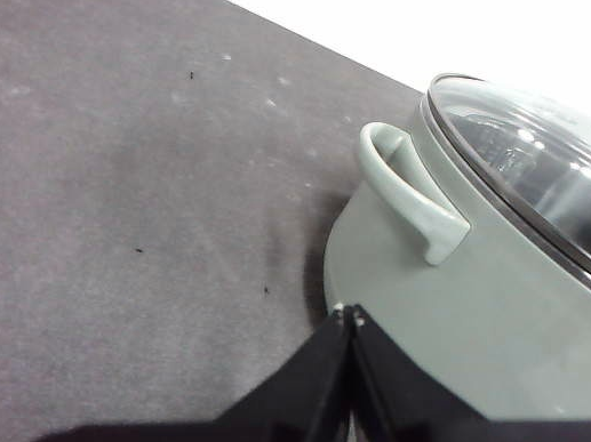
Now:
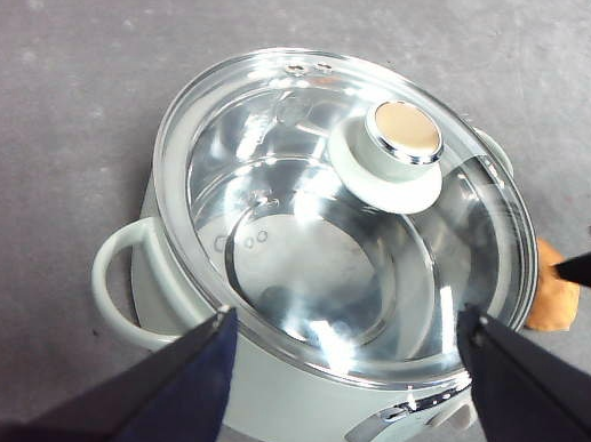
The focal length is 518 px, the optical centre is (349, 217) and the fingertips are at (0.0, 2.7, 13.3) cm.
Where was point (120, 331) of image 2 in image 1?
[395, 197]
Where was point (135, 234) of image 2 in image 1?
[390, 139]
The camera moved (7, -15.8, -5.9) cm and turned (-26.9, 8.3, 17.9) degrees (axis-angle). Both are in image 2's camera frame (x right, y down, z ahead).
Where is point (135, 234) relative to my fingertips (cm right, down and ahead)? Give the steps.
In image 1: (390, 139)
Lens distortion: small
With the camera's turn undone = (390, 139) rotated by (26.9, -8.3, -17.9) degrees = (239, -147)
Shift in y = -147 - 234 = -381 px
Pixels from centre = -147 - 217 = -364 px
Depth = (focal length × move down - pixels from centre × move ahead) / shift = (518 × (-15.8) - (-364) × (-5.9)) / (-381) = (-8184.4 - 2147.6) / (-381) = -10332 / (-381) = 27.1 cm
Right of the camera = (x - centre x) × depth / focal length = (135 - 349) × 27.1 / 518 = -11.2 cm
Down from the camera = (y - centre y) × depth / focal length = (234 - 217) × 27.1 / 518 = 0.9 cm
From the fingertips = (right, down, depth) - fingertips = (-11.2, 0.9, 27.1) - (0.0, 2.7, 13.3) = (-11.2, -1.8, 13.8) cm
Between the fingers? no
